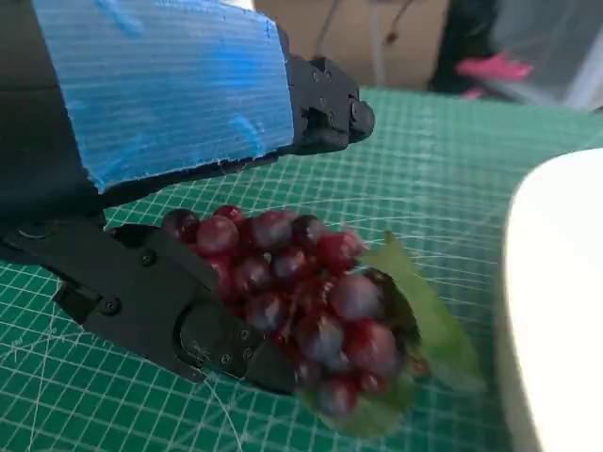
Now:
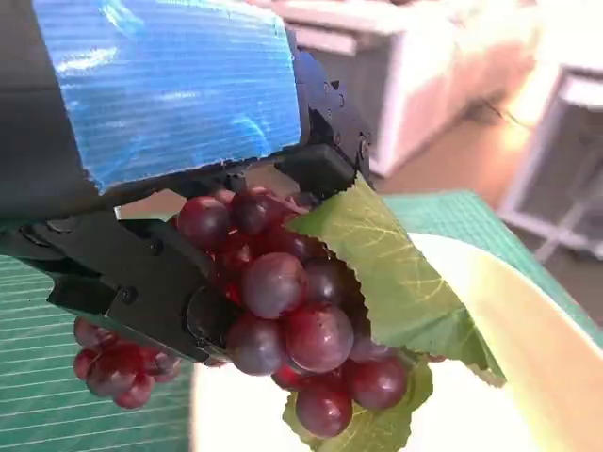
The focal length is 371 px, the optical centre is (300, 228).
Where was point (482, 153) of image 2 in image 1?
out of view
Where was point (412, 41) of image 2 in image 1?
out of view
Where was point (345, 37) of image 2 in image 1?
out of view
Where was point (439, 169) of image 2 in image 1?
out of view
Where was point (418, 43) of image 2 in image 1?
out of view
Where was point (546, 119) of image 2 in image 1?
out of view
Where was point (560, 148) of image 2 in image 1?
out of view
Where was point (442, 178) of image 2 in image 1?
out of view
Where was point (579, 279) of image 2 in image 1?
out of view
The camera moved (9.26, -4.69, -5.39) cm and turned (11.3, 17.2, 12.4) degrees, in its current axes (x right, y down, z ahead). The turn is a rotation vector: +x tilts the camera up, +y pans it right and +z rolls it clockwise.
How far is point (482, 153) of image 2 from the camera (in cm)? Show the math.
In image 1: out of view, so can't triangulate
Depth by eye ≈ 230.5 cm
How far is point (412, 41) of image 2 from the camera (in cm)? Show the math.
In image 1: out of view, so can't triangulate
Depth by eye ≈ 162.5 cm
